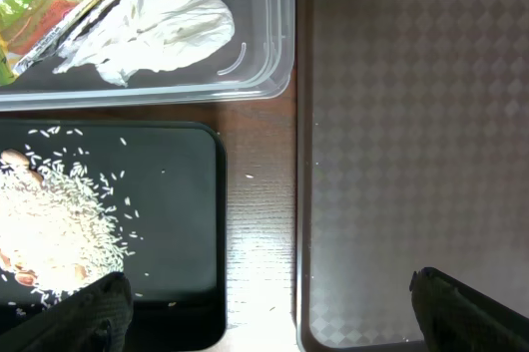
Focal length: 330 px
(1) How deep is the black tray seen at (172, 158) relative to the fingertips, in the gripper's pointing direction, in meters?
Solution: About 0.169m
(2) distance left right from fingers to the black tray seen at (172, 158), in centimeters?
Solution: 7.7cm left
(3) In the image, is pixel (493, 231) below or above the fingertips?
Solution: Above
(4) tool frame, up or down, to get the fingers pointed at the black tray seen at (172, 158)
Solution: Down
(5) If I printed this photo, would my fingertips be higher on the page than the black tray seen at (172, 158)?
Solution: No
